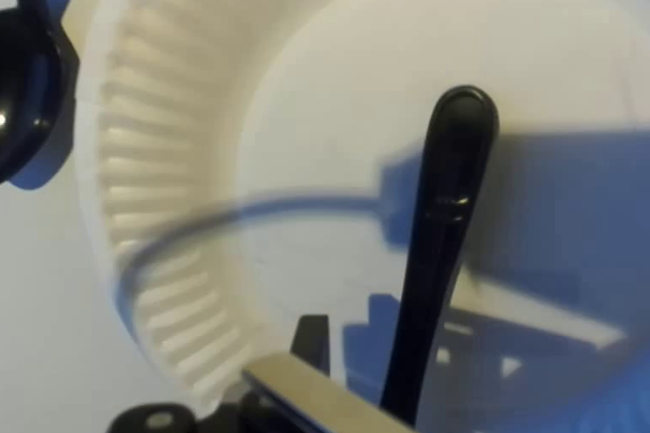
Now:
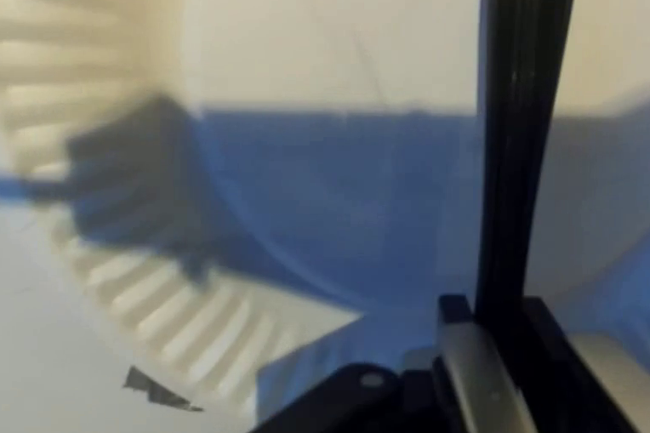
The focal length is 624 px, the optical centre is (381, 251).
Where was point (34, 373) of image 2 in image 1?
hidden
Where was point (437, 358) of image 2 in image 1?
on the gripper
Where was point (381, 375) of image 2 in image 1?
on the gripper
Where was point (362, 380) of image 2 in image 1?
on the gripper
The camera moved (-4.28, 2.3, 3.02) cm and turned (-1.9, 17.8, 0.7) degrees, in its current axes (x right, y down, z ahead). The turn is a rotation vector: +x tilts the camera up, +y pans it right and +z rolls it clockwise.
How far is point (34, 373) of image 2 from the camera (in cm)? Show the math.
In image 1: hidden, so can't triangulate
Depth by eye ≈ 17.7 cm
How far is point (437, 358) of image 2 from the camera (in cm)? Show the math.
In image 1: it moves with the camera, so can't triangulate
Depth by eye ≈ 13.1 cm
